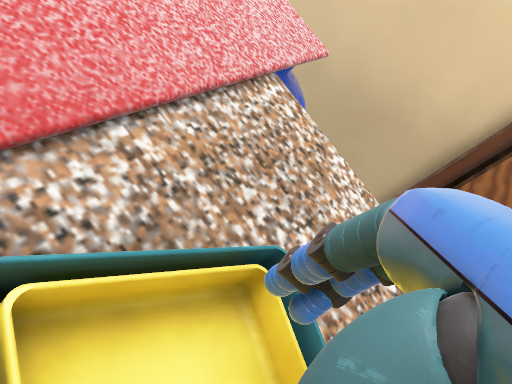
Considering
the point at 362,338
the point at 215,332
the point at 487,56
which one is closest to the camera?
the point at 362,338

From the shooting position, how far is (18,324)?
7.04 inches

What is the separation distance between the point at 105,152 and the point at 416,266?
19.9 centimetres

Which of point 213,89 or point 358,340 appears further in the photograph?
point 213,89

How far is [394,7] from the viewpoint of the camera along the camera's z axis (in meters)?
1.28

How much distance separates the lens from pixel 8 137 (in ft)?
0.71

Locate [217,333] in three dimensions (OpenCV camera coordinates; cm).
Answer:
(-1.9, 6.9, 23.5)

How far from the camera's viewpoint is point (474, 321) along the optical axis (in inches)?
3.04

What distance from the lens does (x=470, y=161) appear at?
125.1cm

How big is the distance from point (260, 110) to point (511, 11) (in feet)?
3.44

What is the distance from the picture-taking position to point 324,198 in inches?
14.95

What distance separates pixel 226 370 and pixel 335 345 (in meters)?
0.15

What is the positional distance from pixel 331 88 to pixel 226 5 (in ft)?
3.45

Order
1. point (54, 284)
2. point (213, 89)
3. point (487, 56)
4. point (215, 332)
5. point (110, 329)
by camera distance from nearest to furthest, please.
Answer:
point (54, 284) < point (110, 329) < point (215, 332) < point (213, 89) < point (487, 56)

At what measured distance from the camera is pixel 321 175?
396 mm

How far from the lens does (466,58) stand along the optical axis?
123.8 cm

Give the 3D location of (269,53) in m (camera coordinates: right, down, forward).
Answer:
(0.012, -0.126, 0.437)

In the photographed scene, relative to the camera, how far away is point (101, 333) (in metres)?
0.20

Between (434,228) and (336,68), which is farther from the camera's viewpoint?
(336,68)

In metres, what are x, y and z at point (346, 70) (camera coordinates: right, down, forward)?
(0.265, -0.355, 1.403)

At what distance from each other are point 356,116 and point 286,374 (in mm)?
1273

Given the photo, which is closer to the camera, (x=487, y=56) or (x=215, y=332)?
(x=215, y=332)

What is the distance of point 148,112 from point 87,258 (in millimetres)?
137
